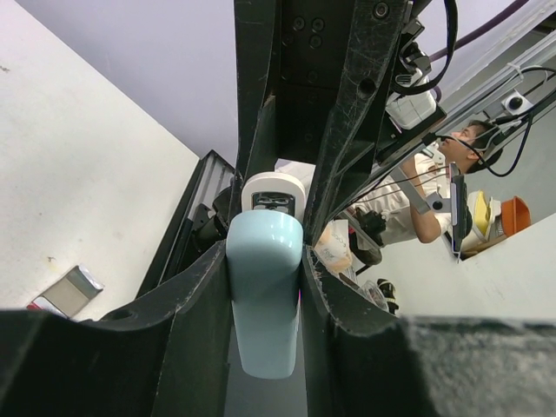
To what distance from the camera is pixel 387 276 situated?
2.767 metres

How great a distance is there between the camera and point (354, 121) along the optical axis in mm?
159

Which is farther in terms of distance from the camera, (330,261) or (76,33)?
(330,261)

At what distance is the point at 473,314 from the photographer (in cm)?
217.5

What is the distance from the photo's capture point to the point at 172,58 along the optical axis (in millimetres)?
686

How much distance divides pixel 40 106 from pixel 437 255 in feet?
8.659

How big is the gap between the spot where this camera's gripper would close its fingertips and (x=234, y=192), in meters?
0.036

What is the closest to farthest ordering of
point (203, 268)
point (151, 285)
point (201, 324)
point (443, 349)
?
point (443, 349) < point (201, 324) < point (203, 268) < point (151, 285)

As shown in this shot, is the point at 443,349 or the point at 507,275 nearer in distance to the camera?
the point at 443,349

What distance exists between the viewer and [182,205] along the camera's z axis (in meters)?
0.615

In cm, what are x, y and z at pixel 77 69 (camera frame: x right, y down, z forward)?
(-36.1, -25.9, 61.5)

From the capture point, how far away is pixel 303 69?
18.5 centimetres

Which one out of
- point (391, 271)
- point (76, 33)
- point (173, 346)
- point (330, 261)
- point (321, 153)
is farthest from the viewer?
point (391, 271)

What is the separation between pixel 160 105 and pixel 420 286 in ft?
7.734

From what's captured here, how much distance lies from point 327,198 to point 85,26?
0.713 metres

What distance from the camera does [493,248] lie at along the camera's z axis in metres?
2.324

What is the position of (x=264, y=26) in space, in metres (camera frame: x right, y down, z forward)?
(-0.006, -0.090, 0.164)

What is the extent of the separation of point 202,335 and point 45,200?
42.7 centimetres

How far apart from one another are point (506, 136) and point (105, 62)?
809 millimetres

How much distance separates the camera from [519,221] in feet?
7.599

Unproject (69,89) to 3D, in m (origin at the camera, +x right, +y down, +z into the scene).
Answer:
(-0.346, -0.205, 0.567)

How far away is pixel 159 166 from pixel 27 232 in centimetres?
28.5

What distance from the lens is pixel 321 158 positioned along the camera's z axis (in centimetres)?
15.9

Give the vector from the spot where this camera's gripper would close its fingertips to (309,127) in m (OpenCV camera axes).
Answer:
(0.025, -0.068, 0.056)

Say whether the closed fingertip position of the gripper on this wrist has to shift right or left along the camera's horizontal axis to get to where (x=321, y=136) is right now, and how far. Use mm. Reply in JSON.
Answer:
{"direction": "right", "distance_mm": 32}

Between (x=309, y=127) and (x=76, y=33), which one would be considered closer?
(x=309, y=127)

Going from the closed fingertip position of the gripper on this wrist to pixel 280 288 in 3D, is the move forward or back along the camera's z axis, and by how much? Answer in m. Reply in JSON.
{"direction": "back", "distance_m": 0.022}
